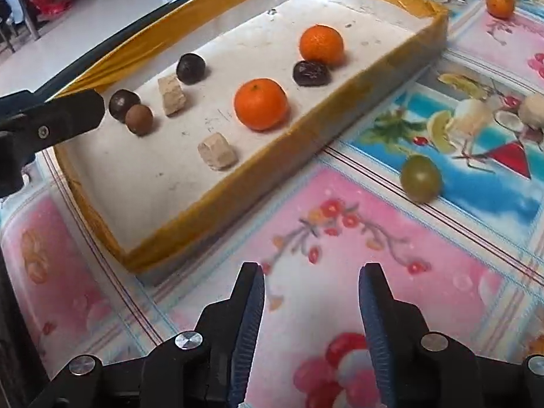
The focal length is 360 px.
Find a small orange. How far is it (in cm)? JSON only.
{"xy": [262, 106], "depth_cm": 22.0}
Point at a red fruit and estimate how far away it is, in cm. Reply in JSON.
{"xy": [347, 342], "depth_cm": 15.1}
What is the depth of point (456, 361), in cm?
6.7
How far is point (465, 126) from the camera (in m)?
0.225
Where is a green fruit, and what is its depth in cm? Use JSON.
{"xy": [422, 181], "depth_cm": 18.1}
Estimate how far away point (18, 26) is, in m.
2.540
